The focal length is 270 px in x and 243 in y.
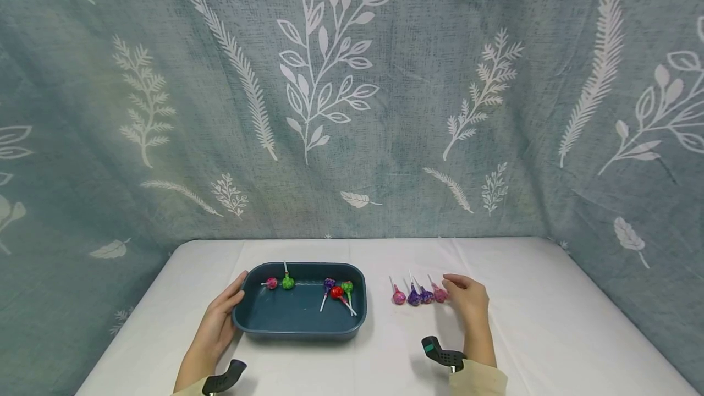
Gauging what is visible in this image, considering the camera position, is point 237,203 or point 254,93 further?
point 237,203

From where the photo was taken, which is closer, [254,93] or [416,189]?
[254,93]

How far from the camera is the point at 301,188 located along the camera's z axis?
0.629m

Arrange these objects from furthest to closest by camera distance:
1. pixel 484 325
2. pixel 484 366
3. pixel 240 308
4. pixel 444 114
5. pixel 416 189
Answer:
1. pixel 416 189
2. pixel 240 308
3. pixel 444 114
4. pixel 484 325
5. pixel 484 366

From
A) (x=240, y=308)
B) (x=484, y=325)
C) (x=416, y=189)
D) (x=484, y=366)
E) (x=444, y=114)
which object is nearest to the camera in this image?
(x=484, y=366)

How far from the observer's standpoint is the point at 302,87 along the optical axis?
0.469m

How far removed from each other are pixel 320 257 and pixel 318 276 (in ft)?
0.229

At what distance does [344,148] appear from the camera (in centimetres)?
55.4

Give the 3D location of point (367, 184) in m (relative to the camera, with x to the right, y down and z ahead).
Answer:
(0.054, -0.033, 0.622)

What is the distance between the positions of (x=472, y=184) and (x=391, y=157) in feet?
0.653

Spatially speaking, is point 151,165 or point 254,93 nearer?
point 254,93

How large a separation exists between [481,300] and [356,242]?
33.5 centimetres

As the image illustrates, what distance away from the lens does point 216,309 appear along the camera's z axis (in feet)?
1.546

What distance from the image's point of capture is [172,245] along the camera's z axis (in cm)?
71.1

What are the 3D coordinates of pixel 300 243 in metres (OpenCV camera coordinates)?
(-0.115, 0.137, 0.725)

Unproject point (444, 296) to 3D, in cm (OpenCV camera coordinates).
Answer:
(21.1, 23.0, 56.9)

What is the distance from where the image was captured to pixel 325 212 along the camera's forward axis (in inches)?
26.77

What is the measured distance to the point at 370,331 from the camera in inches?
20.58

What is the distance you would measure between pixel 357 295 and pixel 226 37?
56.1 cm

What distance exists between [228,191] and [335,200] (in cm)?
24.7

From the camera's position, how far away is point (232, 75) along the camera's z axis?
457mm

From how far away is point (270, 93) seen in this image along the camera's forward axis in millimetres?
459

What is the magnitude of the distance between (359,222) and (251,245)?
11.63 inches
